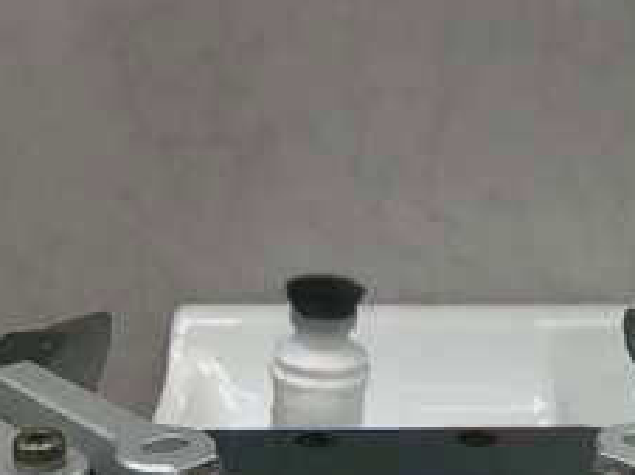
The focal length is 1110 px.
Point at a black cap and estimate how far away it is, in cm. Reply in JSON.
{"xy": [318, 296], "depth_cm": 42.8}
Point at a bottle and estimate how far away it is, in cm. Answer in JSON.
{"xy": [318, 361], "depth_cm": 42.3}
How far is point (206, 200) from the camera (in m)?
0.643
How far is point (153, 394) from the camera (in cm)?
66.1
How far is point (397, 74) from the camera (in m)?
0.627
